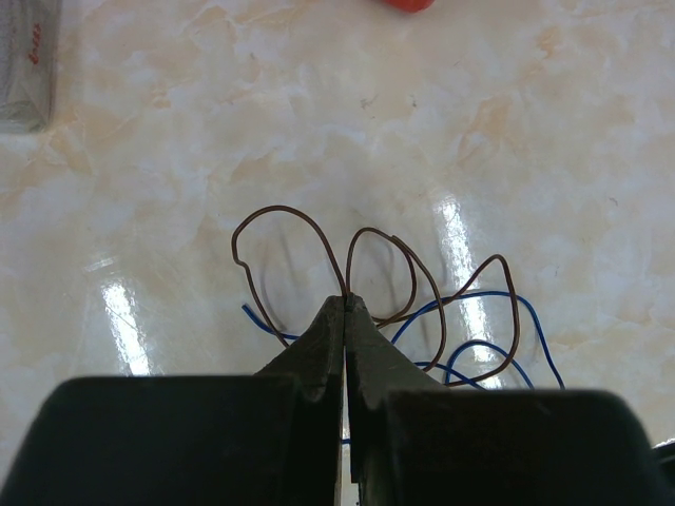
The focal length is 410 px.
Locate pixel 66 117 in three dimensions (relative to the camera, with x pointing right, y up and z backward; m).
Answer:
(-0.119, 0.059, -0.176)

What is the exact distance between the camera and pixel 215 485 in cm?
2.9

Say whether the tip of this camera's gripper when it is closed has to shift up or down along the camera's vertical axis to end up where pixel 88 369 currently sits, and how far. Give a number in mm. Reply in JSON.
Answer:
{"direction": "down", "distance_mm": 31}

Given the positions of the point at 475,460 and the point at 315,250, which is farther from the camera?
the point at 315,250

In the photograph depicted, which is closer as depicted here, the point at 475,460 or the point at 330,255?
the point at 475,460

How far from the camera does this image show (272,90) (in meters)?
0.185

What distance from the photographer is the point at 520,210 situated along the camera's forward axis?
0.196 metres

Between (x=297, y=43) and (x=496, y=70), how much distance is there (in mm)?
94

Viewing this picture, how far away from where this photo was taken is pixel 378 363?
86 mm

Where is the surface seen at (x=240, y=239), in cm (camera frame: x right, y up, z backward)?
(-4.5, 0.6, -18.3)

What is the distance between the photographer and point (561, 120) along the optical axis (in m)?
0.198

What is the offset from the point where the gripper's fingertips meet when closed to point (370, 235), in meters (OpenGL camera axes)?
(0.012, 0.027, -0.040)

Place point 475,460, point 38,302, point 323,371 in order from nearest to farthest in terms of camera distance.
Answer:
point 475,460 → point 323,371 → point 38,302

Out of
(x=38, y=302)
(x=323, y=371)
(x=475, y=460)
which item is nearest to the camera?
(x=475, y=460)

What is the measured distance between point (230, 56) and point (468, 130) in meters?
0.114

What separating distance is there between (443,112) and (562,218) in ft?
0.254

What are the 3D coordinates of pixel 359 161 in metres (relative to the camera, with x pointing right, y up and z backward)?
(0.007, 0.042, -0.189)

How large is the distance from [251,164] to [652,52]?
204 millimetres

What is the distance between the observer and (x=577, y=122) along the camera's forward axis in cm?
19.9

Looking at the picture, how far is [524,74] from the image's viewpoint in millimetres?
196

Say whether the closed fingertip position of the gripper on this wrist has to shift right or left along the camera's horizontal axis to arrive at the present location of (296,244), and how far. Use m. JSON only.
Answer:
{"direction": "left", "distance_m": 0.022}

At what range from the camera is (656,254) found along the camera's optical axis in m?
0.203

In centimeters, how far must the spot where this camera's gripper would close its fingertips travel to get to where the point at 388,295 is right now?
4.5

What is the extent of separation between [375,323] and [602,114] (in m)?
0.151

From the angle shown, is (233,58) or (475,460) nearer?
(475,460)

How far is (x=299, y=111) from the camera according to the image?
186mm

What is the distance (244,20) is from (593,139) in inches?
6.87
